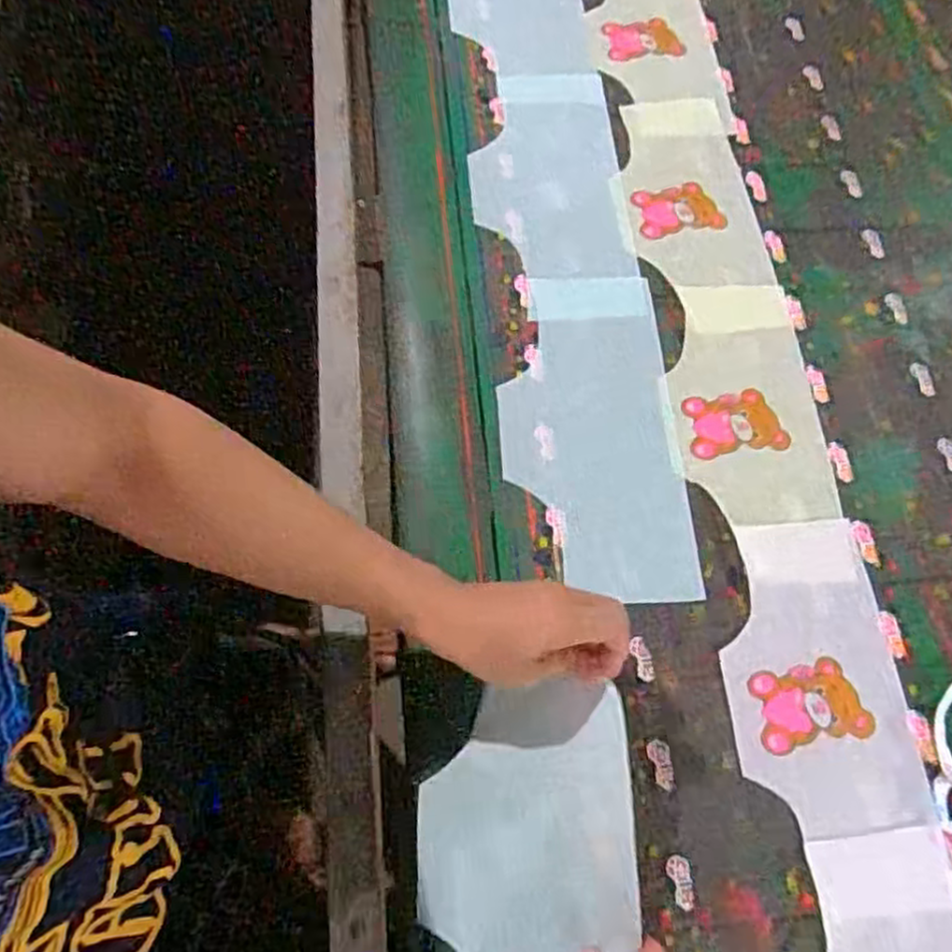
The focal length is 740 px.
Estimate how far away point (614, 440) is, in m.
0.644
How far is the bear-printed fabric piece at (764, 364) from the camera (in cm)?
66.1
